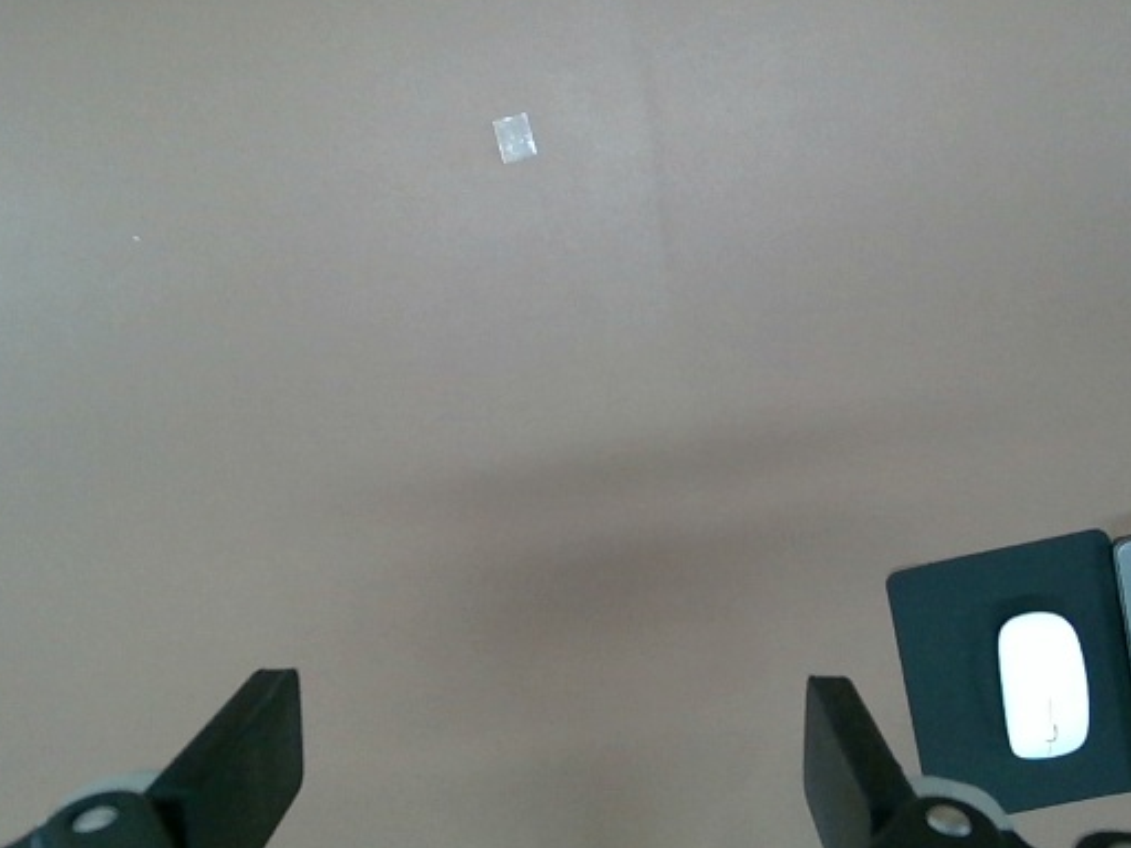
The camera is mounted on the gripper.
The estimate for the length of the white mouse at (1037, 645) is 11 centimetres.
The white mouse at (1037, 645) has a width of 6 centimetres.
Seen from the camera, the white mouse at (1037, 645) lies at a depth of 62 centimetres.
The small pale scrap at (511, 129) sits 59 centimetres from the camera.
